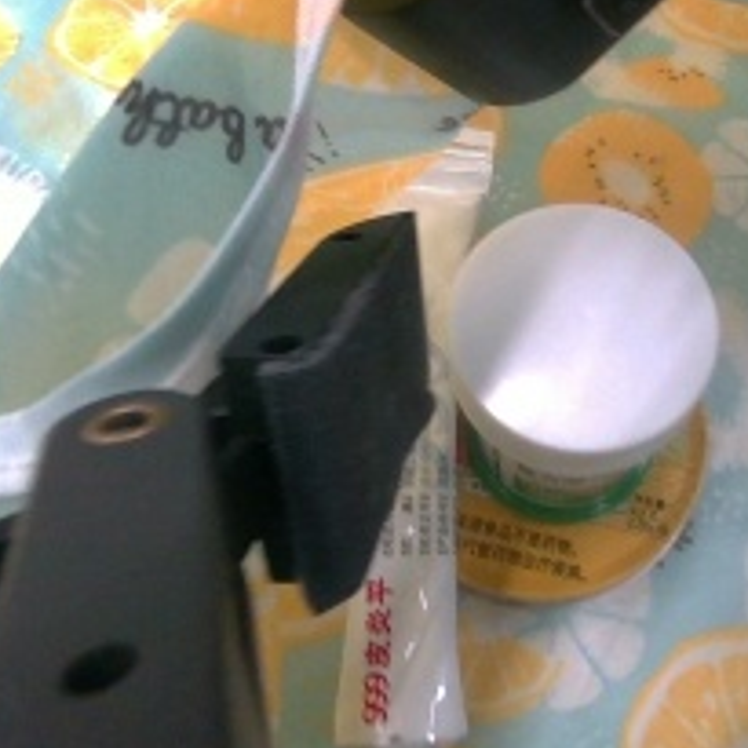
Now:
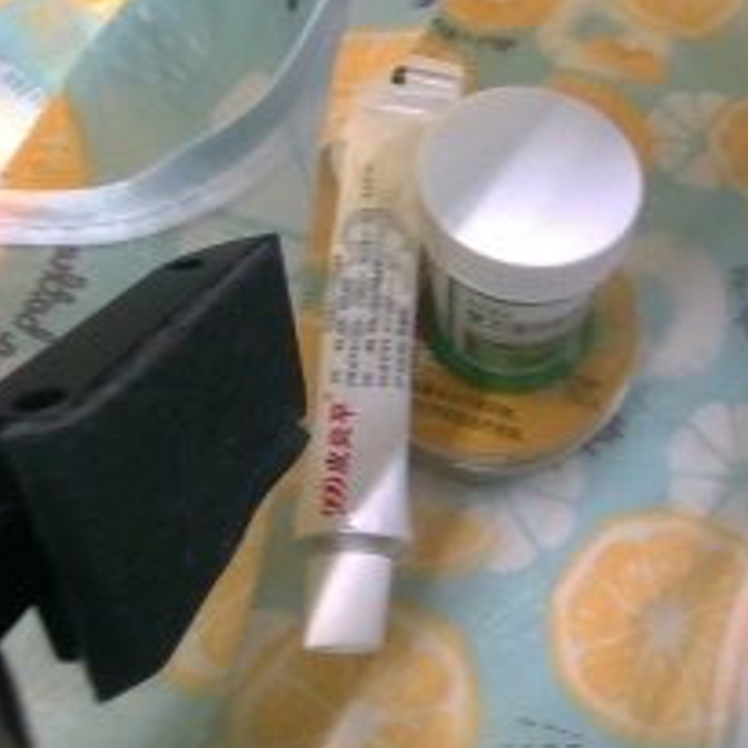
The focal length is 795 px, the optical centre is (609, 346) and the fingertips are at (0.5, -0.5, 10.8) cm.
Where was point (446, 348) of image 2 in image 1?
[494, 478]
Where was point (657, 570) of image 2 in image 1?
[737, 700]
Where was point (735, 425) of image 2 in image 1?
out of view
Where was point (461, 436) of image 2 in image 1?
[515, 577]
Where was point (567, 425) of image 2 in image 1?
[631, 554]
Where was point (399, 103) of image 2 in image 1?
[432, 183]
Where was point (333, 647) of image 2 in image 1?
out of view
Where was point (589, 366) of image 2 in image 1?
[654, 483]
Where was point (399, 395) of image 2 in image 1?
[443, 563]
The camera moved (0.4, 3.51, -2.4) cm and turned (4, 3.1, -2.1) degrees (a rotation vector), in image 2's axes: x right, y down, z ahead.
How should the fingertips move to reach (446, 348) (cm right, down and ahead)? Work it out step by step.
Match in image 1: (494, 478)
Lens distortion: small
Without the rotation = (494, 478) rotated by (-4, -3.1, 2.1) degrees = (442, 532)
Disparity in y = 532 - 348 = 184 px
Pixels from centre = 532 - 346 = 186 px
Depth = (focal length * move down - pixels from centre * move ahead) / disparity = (795 * 3.51 - 186 * (-2.4)) / 184 = (2790.45 - (-446.4)) / 184 = 3236.85 / 184 = 17.6 cm
Right of the camera = (x - centre x) * depth / focal length = (446 - 609) * 17.6 / 795 = -3.6 cm
Down from the camera = (y - centre y) * depth / focal length = (348 - 346) * 17.6 / 795 = 0.0 cm
Offset = (right, down, depth) - fingertips = (-3.6, 0.0, 17.6) - (0.5, -0.5, 10.8) = (-4.1, 0.5, 6.8) cm
Between the fingers? no
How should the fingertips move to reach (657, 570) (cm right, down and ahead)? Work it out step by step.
Match in image 1: (737, 700)
Lens distortion: small
Without the rotation = (737, 700) rotated by (-4, -3.1, 2.1) degrees = (682, 770)
Disparity in y = 770 - 570 = 200 px
Pixels from centre = 770 - 346 = 424 px
Depth = (focal length * move down - pixels from centre * move ahead) / disparity = (795 * 3.51 - 424 * (-2.4)) / 200 = (2790.45 - (-1017.6)) / 200 = 3808.05 / 200 = 19.0 cm
Right of the camera = (x - centre x) * depth / focal length = (657 - 609) * 19.0 / 795 = 1.1 cm
Down from the camera = (y - centre y) * depth / focal length = (570 - 346) * 19.0 / 795 = 5.4 cm
Offset = (right, down, depth) - fingertips = (1.1, 5.4, 19.0) - (0.5, -0.5, 10.8) = (0.6, 5.9, 8.2) cm
Between the fingers? no
